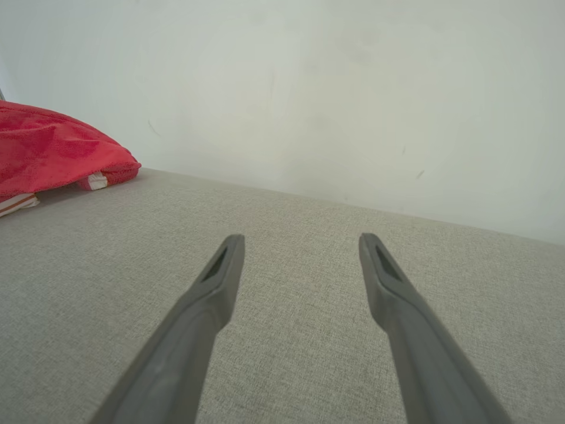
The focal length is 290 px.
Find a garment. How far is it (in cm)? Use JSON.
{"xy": [11, 148], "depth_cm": 30.5}
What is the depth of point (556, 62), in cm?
32.0
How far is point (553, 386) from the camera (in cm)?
15.4
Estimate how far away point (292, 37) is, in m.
0.42
